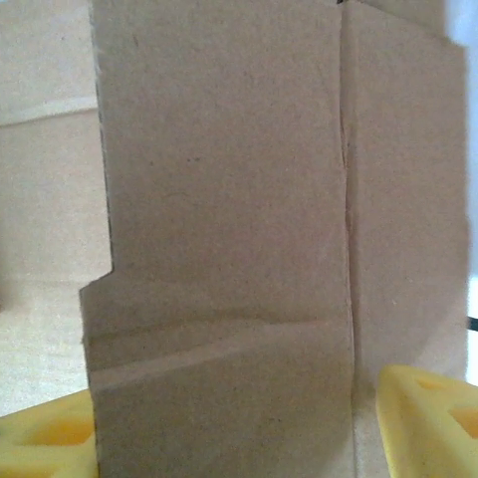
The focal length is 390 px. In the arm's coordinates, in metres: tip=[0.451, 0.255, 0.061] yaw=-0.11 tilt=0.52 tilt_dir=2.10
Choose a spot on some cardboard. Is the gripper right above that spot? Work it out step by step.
Cardboard: pixel (284, 136)
Spot straight below the gripper: (274, 388)
Error right in the picture ≈ 0.007 m
Error up in the picture ≈ 0.056 m
Picture right, in the arm's axes = (cos(yaw), sin(yaw)) = (cos(-0.11), sin(-0.11)) = (0.994, -0.110)
Picture up, in the arm's axes = (-sin(yaw), cos(yaw)) = (0.110, 0.994)
Move = error right × picture right + error up × picture up = 0.007 × (0.994, -0.110) + 0.056 × (0.110, 0.994) = (0.013, 0.055) m
Target = tip + move = (0.451, 0.255) + (0.013, 0.055) = (0.464, 0.310) m
Distance to move = √(0.013² + 0.055²) = 0.057 m
Lined up (within 0.02 m)? 0.057 ≥ 0.02, so no
